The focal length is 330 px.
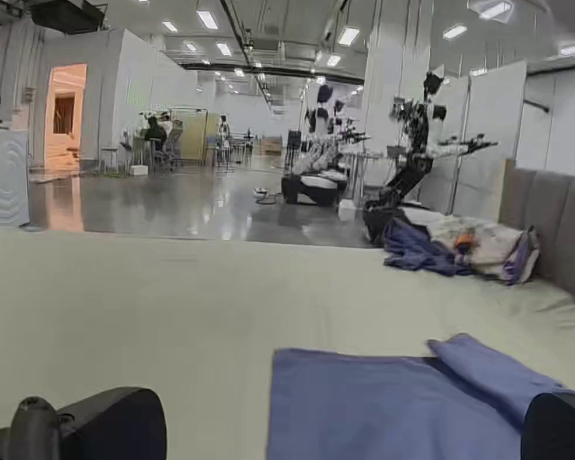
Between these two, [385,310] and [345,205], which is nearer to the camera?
[385,310]

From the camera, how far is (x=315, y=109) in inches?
157.18

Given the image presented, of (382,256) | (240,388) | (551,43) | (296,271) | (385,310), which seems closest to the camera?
(240,388)

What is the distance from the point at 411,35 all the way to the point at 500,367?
259.97 inches

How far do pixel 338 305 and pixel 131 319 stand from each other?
16.00 inches

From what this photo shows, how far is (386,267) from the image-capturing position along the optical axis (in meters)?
0.922

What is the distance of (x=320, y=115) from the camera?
398.0 centimetres

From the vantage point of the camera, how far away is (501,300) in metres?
0.694

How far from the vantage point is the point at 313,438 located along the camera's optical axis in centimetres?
32.9

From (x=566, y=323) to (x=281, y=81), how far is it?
7430 mm

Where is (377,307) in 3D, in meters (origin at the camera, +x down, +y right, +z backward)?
(0.163, 0.185, -0.664)

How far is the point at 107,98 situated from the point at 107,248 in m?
6.513

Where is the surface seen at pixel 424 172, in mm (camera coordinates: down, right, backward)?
(-492, 1132, -2588)

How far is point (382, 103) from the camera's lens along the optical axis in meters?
5.681

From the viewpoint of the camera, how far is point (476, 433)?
31.4 centimetres

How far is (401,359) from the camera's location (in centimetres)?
48.4

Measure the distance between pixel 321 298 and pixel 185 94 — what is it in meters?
7.517

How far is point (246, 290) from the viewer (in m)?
0.716

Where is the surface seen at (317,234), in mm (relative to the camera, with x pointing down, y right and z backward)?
(45, 266, -2980)

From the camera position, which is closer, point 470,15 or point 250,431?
point 250,431

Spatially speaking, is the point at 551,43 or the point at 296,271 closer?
the point at 296,271

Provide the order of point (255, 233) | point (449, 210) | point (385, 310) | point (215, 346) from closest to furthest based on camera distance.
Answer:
1. point (215, 346)
2. point (385, 310)
3. point (255, 233)
4. point (449, 210)

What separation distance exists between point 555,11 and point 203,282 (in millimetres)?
1591
